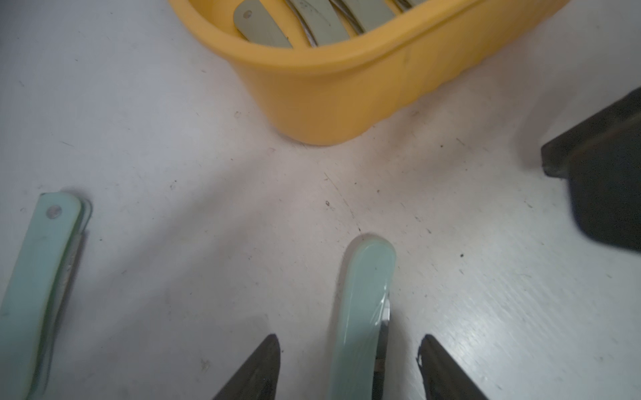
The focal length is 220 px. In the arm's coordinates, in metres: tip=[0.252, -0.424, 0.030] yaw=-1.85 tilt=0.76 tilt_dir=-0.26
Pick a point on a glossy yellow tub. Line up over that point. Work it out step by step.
Glossy yellow tub: pixel (326, 90)
Going straight down, the gripper lands at: (341, 335)
Gap right in the picture: about -0.004 m
Gap up in the picture: about 0.086 m
Picture right, in the arm's axes = (cos(yaw), sin(yaw)) = (cos(-1.85), sin(-1.85)) = (-0.276, -0.961)
Picture up, in the arm's axes = (-sin(yaw), cos(yaw)) = (0.961, -0.276)
Move = gap right * picture right + gap up * picture up = -0.004 * (-0.276, -0.961) + 0.086 * (0.961, -0.276) = (0.084, -0.020) m
New position = tip + move = (0.252, -0.424) + (0.084, -0.020) = (0.336, -0.444) m
Distance to move = sqrt(0.084^2 + (-0.020)^2) = 0.086 m
Lined up to begin with (within 0.02 m)? 0.086 >= 0.02, so no
